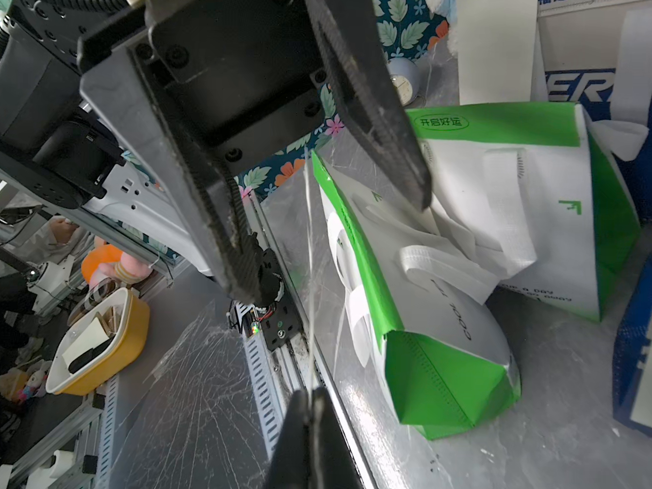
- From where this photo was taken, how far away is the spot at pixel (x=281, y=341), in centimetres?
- Approximately 55.8 centimetres.
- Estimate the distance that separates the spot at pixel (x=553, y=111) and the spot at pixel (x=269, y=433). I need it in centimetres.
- Approximately 49.7 centimetres.
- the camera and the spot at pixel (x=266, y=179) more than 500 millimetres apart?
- Yes.
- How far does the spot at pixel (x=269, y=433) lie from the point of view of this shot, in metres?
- Approximately 0.502 metres.
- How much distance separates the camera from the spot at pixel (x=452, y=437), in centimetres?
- Approximately 39.5 centimetres.
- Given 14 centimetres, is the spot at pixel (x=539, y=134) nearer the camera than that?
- No.
